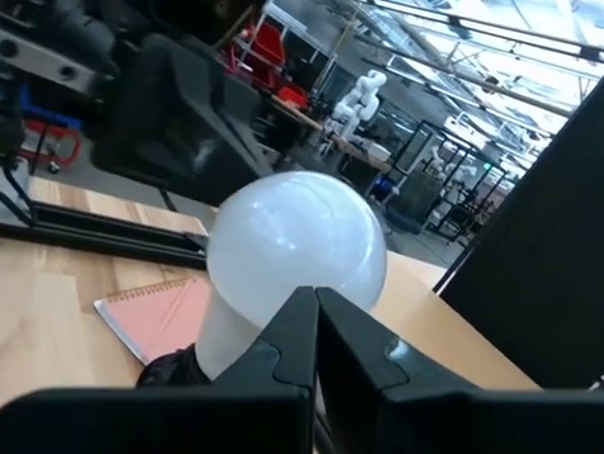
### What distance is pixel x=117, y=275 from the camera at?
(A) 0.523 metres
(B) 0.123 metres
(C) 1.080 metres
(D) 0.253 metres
A

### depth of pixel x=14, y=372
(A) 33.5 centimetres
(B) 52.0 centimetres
A

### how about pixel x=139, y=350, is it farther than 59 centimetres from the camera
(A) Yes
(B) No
B

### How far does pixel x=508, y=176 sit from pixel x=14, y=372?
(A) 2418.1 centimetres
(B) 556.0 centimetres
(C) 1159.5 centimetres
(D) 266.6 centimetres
B

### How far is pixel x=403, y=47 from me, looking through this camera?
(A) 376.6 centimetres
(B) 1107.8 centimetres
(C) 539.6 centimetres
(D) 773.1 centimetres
C

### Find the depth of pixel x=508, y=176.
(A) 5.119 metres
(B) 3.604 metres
A

